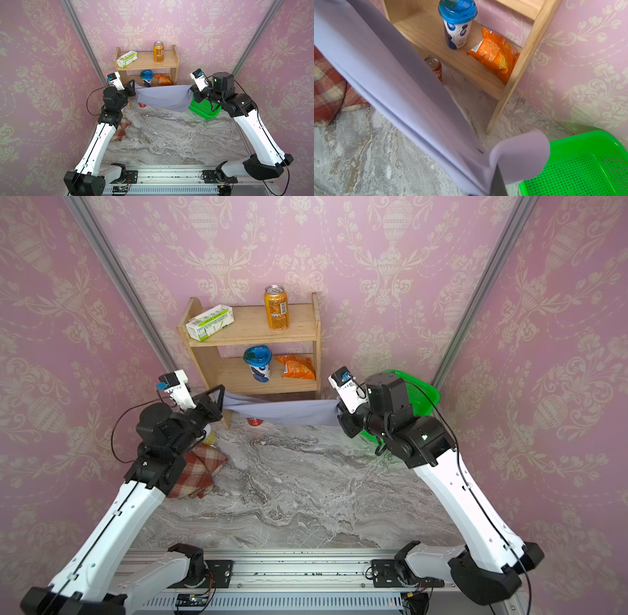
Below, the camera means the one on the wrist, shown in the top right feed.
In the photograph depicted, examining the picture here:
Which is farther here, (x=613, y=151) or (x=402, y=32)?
(x=613, y=151)

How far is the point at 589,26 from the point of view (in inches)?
14.93

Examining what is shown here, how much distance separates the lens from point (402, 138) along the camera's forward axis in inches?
21.23

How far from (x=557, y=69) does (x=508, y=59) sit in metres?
0.207

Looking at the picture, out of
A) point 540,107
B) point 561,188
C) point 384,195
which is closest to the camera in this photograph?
point 384,195

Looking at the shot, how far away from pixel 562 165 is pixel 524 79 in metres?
0.310

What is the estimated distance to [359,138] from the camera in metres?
0.527

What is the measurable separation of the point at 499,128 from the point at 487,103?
10.3 cm

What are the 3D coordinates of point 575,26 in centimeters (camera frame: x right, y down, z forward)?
(28.5, -18.0, 40.1)

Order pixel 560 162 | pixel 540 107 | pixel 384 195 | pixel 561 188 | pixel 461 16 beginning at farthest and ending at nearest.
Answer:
pixel 540 107 > pixel 560 162 > pixel 561 188 > pixel 384 195 > pixel 461 16

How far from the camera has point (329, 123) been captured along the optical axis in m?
0.525

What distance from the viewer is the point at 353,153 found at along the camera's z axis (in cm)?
50.5

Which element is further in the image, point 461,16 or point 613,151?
point 613,151

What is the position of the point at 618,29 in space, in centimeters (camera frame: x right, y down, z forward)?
(35.3, -15.3, 34.5)

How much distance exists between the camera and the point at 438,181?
0.491 m

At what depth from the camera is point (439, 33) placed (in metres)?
0.493

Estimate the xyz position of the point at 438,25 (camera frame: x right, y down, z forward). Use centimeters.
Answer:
(-10.4, -22.1, 51.5)

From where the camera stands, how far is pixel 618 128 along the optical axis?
0.492 m

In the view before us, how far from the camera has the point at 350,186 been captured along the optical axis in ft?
1.530

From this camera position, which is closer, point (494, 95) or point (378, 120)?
point (494, 95)

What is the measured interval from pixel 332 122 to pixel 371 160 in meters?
0.178

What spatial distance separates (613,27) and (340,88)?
79.3 centimetres

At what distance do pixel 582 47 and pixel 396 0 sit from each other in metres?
0.542
